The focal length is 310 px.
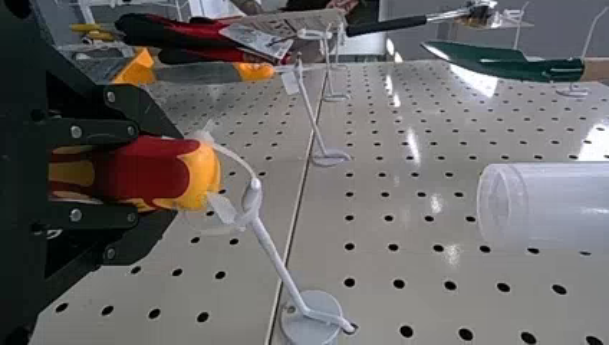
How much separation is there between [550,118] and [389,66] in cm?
29.8

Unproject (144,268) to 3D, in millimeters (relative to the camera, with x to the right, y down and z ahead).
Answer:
(-108, 64, 203)

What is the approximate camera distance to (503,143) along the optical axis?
30.9 cm

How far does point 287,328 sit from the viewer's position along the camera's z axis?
15.9cm

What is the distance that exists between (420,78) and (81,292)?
506mm

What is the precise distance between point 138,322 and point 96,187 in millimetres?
94

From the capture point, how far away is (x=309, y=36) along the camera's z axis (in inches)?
15.56

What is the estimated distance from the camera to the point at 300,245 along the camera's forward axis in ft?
0.699

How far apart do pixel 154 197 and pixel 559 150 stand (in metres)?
0.340

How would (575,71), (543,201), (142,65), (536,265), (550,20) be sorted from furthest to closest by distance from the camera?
(550,20) → (142,65) → (575,71) → (536,265) → (543,201)

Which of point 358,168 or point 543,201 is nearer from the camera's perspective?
point 543,201

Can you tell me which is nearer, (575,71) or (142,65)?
(575,71)

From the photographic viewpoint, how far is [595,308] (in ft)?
0.525

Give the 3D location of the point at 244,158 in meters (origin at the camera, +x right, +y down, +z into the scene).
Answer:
(-0.065, -0.012, 0.316)

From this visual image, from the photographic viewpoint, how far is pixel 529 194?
0.096 metres

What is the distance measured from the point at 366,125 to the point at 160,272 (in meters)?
0.260

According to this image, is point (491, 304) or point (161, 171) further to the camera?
point (491, 304)

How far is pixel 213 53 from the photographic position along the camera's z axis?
0.393m

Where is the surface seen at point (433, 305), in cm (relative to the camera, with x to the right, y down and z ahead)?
(6.7, 7.3, 16.7)

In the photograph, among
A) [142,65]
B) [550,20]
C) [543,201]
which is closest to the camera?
[543,201]

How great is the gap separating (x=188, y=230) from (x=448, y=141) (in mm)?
259

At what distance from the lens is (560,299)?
0.540ft

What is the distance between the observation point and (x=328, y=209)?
243 mm
